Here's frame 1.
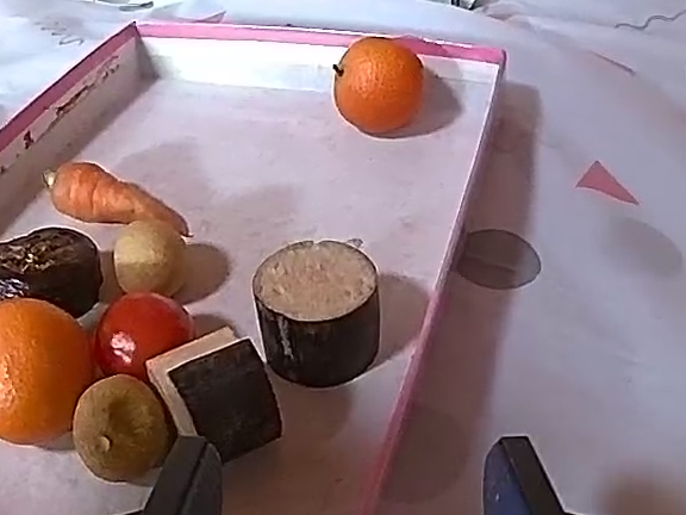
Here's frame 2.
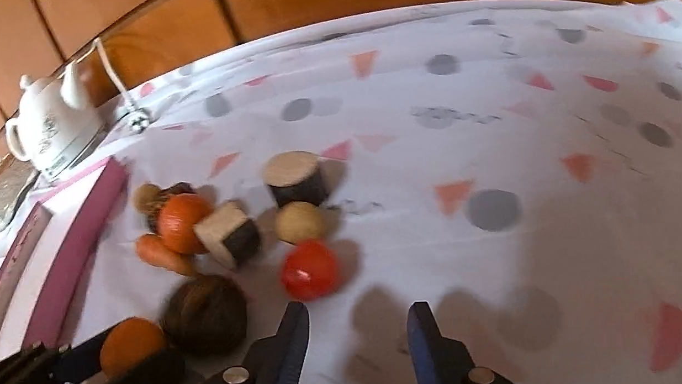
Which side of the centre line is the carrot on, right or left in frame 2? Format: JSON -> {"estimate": "left"}
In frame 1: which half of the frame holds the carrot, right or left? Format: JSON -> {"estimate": "left"}
